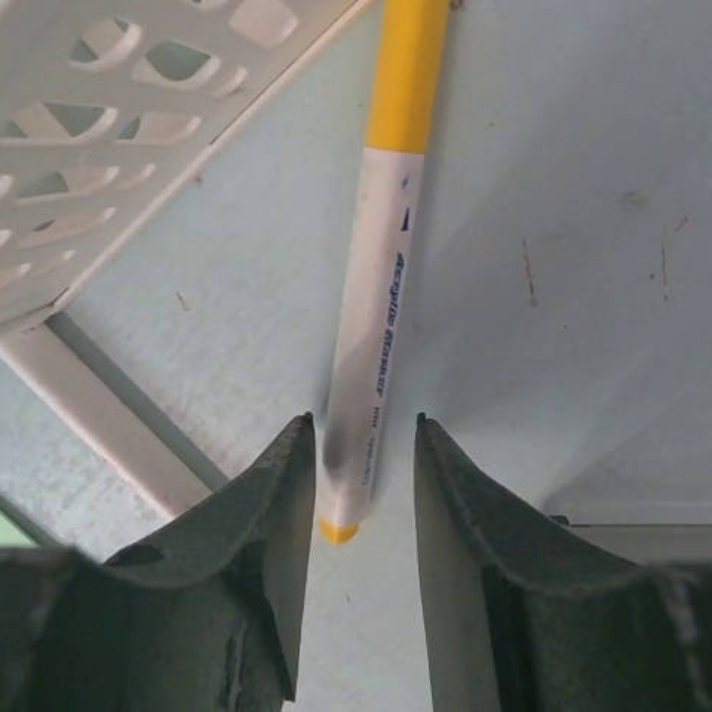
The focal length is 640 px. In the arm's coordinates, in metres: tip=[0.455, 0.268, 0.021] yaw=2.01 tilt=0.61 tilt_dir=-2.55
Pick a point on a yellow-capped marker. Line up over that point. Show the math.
Yellow-capped marker: at (371, 270)
Where the gripper would land: (363, 428)
Gap right in the image ≈ 0.002 m
Gap up in the image ≈ 0.038 m
Image right, in the arm's axes = (cos(yaw), sin(yaw)) = (cos(2.01), sin(2.01)) = (-0.425, 0.905)
Image up, in the arm's axes = (-sin(yaw), cos(yaw)) = (-0.905, -0.425)
Move = gap right × image right + gap up × image up = 0.002 × (-0.425, 0.905) + 0.038 × (-0.905, -0.425) = (-0.035, -0.014) m
Target = tip + move = (0.455, 0.268) + (-0.035, -0.014) = (0.420, 0.254) m
Length of the move = √((-0.035)² + (-0.014)²) = 0.038 m
Lined up before the move (within 0.02 m)? 0.038 ≥ 0.02, so no
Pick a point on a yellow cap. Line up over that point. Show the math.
Yellow cap: at (335, 534)
Where the gripper would land: (363, 428)
Gap right in the image ≈ -0.007 m
Gap up in the image ≈ -0.029 m
Image right, in the arm's axes = (cos(yaw), sin(yaw)) = (cos(2.01), sin(2.01)) = (-0.425, 0.905)
Image up, in the arm's axes = (-sin(yaw), cos(yaw)) = (-0.905, -0.425)
Move = gap right × image right + gap up × image up = -0.007 × (-0.425, 0.905) + (-0.029) × (-0.905, -0.425) = (0.029, 0.006) m
Target = tip + move = (0.455, 0.268) + (0.029, 0.006) = (0.484, 0.274) m
Length of the move = √(0.029² + 0.006²) = 0.030 m
Lined up before the move (within 0.02 m)? 0.030 ≥ 0.02, so no
